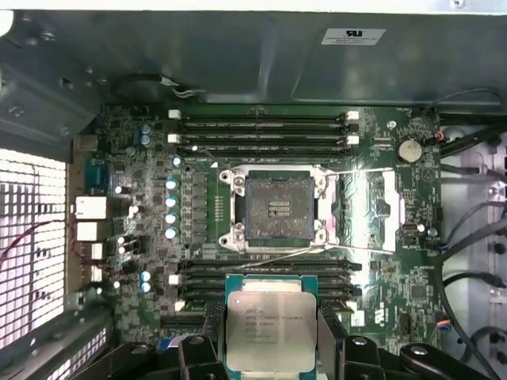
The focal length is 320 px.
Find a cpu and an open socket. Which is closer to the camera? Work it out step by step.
Cpu: at (269, 328), depth ≈ 15.0 cm
Open socket: at (277, 207), depth ≈ 27.0 cm
Comparison: 15.0 < 27.0
Closer to the camera: cpu
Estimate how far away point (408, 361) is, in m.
0.10
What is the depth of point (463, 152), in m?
0.29
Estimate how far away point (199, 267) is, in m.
0.27
